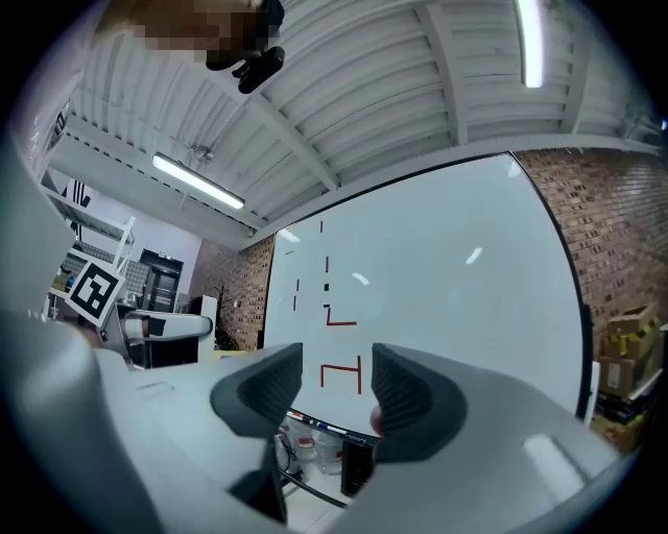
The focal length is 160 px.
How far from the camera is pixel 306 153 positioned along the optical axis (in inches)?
55.84

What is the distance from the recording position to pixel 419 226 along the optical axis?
46.2 centimetres

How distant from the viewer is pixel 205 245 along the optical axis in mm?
5110

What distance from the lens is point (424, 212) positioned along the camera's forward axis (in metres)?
0.47

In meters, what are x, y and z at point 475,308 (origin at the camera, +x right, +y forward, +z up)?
(0.357, 0.315, -0.109)

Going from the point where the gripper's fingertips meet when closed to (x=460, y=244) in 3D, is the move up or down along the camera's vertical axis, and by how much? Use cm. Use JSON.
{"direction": "up", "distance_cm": 11.3}

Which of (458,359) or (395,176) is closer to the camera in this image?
(458,359)

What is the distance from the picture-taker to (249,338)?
1918 millimetres

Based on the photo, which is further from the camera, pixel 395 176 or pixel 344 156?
pixel 344 156

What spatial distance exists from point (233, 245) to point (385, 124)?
3066 millimetres

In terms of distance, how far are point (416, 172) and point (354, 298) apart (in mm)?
536

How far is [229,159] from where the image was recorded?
1490 millimetres

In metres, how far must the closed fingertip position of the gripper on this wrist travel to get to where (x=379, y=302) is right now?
0.39

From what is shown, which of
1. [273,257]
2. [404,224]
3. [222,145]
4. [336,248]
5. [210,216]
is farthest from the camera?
[210,216]

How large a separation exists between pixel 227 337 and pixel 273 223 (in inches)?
77.28

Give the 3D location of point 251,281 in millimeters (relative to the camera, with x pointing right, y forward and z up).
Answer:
(-1314, 2303, -246)

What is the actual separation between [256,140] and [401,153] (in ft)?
5.42

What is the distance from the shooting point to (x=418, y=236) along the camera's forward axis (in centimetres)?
45.7

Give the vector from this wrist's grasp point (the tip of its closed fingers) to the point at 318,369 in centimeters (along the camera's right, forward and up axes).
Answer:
(-4.9, 39.0, -31.6)

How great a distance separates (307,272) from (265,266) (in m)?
1.76

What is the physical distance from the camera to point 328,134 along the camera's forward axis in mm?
1370

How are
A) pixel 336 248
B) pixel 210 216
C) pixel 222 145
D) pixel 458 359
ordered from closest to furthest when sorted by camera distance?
pixel 458 359 → pixel 336 248 → pixel 222 145 → pixel 210 216

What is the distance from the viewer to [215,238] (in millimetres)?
2465

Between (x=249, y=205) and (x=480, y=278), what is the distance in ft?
9.37

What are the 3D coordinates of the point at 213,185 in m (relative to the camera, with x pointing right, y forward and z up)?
(-1.347, 1.386, 0.895)

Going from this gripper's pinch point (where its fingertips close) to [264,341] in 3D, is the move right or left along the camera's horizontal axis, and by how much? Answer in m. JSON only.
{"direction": "left", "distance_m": 0.335}

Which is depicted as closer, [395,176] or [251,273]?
[395,176]
